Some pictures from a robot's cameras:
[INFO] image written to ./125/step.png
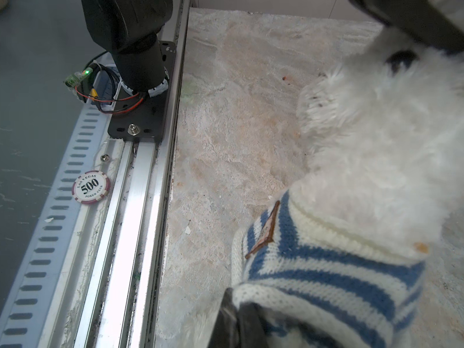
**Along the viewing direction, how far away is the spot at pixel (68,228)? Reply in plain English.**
In camera coordinates, the spot at pixel (68,228) has a depth of 21.4 centimetres.

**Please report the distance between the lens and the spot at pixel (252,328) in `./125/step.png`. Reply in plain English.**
The scene depth at the spot at pixel (252,328) in `./125/step.png` is 6.4 centimetres.

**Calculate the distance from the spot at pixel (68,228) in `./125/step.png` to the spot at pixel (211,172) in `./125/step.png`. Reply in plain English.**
A string stretched from the spot at pixel (68,228) in `./125/step.png` to the spot at pixel (211,172) in `./125/step.png` would measure 17.1 centimetres.

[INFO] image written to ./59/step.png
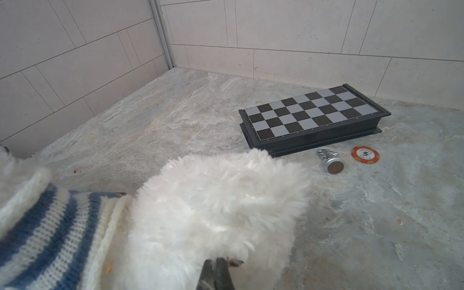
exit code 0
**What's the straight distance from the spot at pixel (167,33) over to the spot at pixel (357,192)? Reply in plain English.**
The Euclidean distance from the spot at pixel (167,33) to the spot at pixel (357,192) measures 82.4 centimetres.

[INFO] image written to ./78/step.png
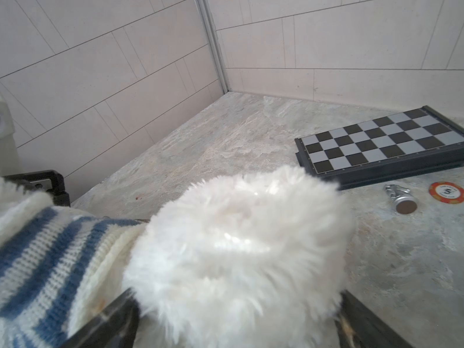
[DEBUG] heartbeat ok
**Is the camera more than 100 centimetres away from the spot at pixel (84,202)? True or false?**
False

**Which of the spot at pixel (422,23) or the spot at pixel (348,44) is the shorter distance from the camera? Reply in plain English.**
In this photo, of the spot at pixel (422,23) and the spot at pixel (348,44), the one closer to the camera is the spot at pixel (422,23).

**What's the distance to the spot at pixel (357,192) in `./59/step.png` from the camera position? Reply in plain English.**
The spot at pixel (357,192) in `./59/step.png` is at a depth of 31.6 centimetres.

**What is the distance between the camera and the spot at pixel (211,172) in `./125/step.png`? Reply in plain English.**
The spot at pixel (211,172) in `./125/step.png` sits 26.3 centimetres from the camera.

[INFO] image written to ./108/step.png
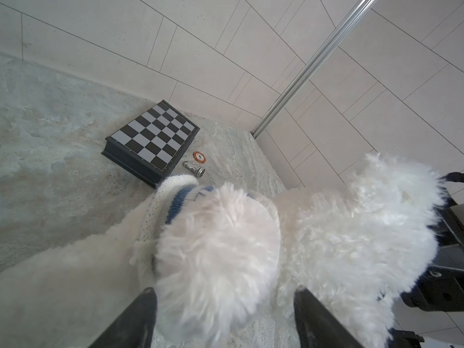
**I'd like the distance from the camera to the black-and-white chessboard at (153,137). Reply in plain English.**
Looking through the camera, the black-and-white chessboard at (153,137) is about 43.1 centimetres away.

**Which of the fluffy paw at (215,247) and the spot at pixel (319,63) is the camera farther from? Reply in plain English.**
Seen from the camera, of the fluffy paw at (215,247) and the spot at pixel (319,63) the further one is the spot at pixel (319,63).

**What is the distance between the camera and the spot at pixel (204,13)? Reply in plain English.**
The spot at pixel (204,13) sits 51.3 centimetres from the camera.

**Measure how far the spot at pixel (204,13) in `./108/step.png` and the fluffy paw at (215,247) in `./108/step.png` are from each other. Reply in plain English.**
A string stretched from the spot at pixel (204,13) in `./108/step.png` to the fluffy paw at (215,247) in `./108/step.png` would measure 59.4 centimetres.

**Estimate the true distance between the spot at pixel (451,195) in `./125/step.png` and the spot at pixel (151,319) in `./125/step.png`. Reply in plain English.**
The distance separating the spot at pixel (451,195) in `./125/step.png` and the spot at pixel (151,319) in `./125/step.png` is roughly 24.5 centimetres.

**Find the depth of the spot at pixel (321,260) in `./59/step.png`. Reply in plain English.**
The spot at pixel (321,260) in `./59/step.png` sits 24.8 centimetres from the camera.

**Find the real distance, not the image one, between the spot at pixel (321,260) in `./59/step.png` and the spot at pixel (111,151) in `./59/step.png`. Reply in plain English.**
From the spot at pixel (321,260) in `./59/step.png` to the spot at pixel (111,151) in `./59/step.png` it is 48.6 centimetres.

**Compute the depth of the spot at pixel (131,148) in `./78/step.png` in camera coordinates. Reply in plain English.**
The spot at pixel (131,148) in `./78/step.png` sits 72.7 centimetres from the camera.

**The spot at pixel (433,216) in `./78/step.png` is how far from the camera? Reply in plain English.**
Seen from the camera, the spot at pixel (433,216) in `./78/step.png` lies at a depth of 27.9 centimetres.

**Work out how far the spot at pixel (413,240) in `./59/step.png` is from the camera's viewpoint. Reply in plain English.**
The range from the camera to the spot at pixel (413,240) in `./59/step.png` is 26.1 centimetres.

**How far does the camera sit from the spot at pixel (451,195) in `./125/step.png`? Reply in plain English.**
The spot at pixel (451,195) in `./125/step.png` is at a depth of 10.2 centimetres.

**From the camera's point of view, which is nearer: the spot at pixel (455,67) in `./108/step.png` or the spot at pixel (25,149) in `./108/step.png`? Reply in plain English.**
Between the spot at pixel (455,67) in `./108/step.png` and the spot at pixel (25,149) in `./108/step.png`, the one more in the foreground is the spot at pixel (25,149) in `./108/step.png`.

